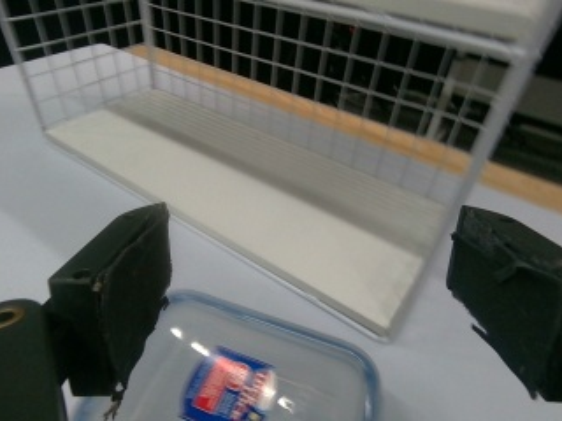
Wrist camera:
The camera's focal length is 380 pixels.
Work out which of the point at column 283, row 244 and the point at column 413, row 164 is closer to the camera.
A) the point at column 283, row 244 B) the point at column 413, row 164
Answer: A
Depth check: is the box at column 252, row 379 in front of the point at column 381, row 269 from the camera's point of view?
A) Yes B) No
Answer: A
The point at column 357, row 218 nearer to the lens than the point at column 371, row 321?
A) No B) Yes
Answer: A
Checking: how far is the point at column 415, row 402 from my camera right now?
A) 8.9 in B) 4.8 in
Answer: A
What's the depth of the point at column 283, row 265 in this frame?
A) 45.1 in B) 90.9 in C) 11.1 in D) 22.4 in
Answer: C
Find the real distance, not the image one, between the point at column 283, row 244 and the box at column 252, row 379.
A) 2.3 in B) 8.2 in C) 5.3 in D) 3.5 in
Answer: C
